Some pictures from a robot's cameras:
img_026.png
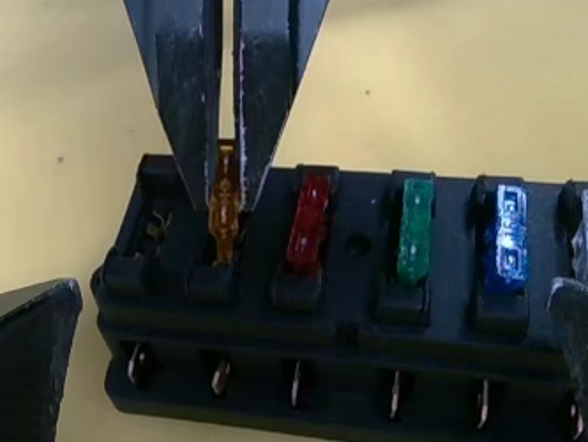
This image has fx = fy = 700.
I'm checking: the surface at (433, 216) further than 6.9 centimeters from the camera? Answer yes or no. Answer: Yes.
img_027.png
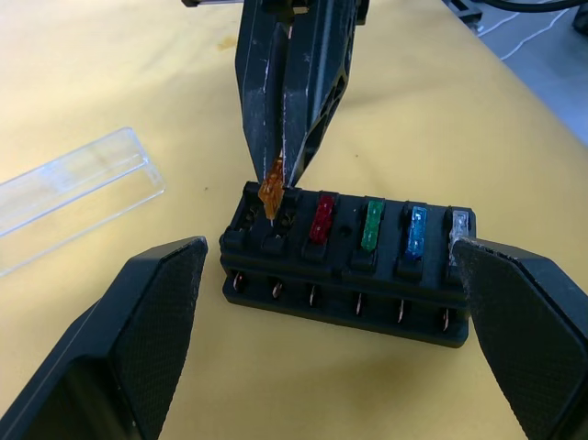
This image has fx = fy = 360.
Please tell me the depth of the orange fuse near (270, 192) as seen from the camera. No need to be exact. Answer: Roughly 12 centimeters.
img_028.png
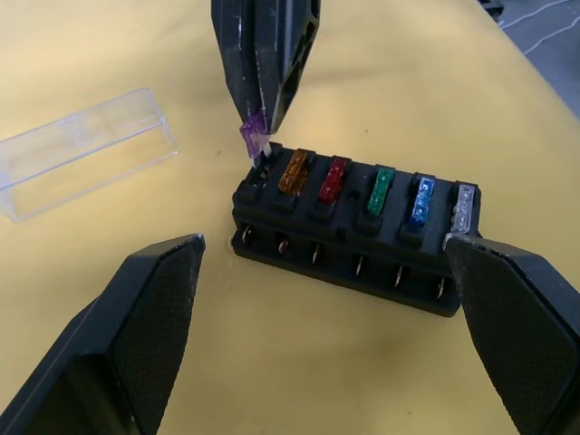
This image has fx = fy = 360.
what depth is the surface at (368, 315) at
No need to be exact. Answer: Roughly 14 centimeters.
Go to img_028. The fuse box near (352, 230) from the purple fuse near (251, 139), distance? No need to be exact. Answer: Roughly 5 centimeters.
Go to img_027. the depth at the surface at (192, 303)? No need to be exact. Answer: Roughly 9 centimeters.
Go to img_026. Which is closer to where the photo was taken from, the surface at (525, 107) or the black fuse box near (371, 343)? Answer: The black fuse box near (371, 343).
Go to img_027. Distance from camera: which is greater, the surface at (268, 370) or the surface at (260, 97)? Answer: The surface at (268, 370).
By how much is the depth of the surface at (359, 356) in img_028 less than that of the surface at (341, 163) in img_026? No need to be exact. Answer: 4 centimeters.
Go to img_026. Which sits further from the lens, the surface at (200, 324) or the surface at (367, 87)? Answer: The surface at (367, 87).
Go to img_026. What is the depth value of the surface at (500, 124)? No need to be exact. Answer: Roughly 18 centimeters.
